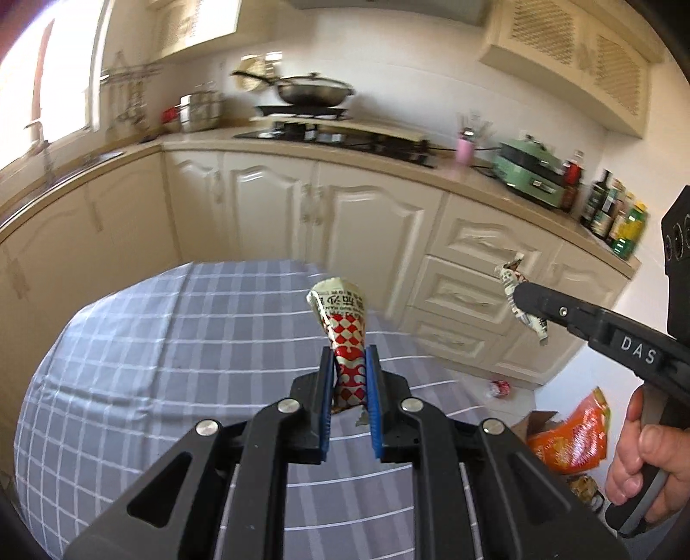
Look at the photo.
Pixel (411, 306) sits 38.5 inches from the camera.
For the small red-and-white scrap at (500, 388) versus the grey checked tablecloth at (151, 345), the deeper object is the small red-and-white scrap.
Pixel (507, 160) appears at a camera distance of 29.8 inches.
The camera sees the red-and-white checkered snack wrapper at (343, 328) at a depth of 4.7 inches.
Seen from the camera, pixel (267, 237) lies at a depth of 39.5 inches.
From the lens, pixel (378, 69) is about 36.8 inches away.
